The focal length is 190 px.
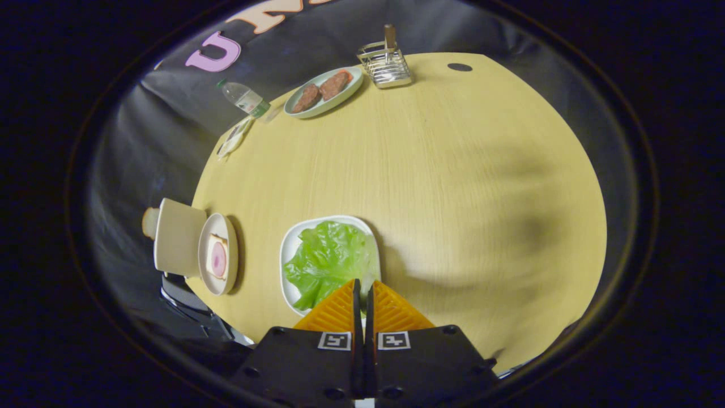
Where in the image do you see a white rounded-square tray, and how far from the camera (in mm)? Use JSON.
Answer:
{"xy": [290, 245], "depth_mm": 236}

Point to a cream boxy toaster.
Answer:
(177, 237)

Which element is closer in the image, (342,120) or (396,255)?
(396,255)

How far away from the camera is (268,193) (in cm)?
30.7

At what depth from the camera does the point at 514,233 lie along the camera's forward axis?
0.496 feet

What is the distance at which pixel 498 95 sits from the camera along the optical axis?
20.9 cm

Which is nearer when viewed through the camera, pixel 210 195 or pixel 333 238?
pixel 333 238

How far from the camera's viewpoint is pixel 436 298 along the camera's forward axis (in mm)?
161

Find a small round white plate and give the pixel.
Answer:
[207, 273]

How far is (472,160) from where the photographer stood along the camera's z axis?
0.637ft

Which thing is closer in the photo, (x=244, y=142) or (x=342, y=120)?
(x=342, y=120)

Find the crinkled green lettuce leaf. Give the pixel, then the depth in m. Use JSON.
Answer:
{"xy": [328, 261], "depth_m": 0.187}

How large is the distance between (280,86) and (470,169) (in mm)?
764

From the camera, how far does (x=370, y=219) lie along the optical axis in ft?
0.712

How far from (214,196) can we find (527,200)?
71.6cm

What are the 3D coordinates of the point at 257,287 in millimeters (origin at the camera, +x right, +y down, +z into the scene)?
(-191, 151, 255)

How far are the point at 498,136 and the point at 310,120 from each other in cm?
35.3

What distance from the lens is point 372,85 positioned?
319mm

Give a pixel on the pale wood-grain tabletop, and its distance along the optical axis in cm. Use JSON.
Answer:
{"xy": [464, 187], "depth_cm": 18.8}

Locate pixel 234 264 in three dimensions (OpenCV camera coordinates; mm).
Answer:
(-247, 113, 265)

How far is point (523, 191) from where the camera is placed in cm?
15.9

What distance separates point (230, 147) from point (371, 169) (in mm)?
541
